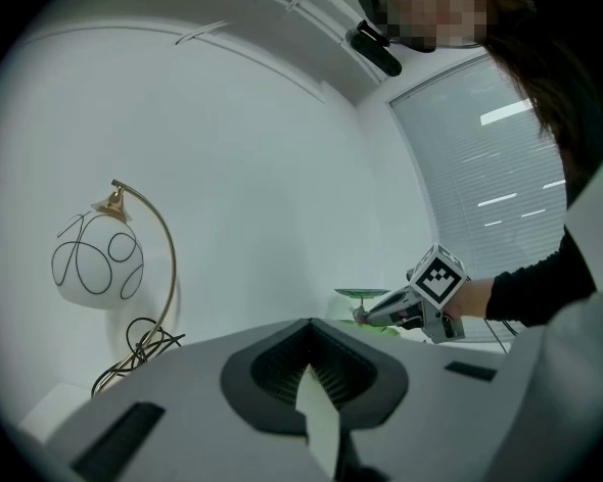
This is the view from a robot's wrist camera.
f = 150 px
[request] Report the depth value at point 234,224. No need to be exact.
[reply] Roughly 38 cm.
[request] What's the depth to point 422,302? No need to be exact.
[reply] Depth: 19 cm.
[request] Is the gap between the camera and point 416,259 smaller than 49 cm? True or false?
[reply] False
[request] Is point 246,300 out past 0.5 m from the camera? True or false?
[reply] False
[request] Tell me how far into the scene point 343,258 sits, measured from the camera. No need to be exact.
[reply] The camera is 60 cm from point 343,258.
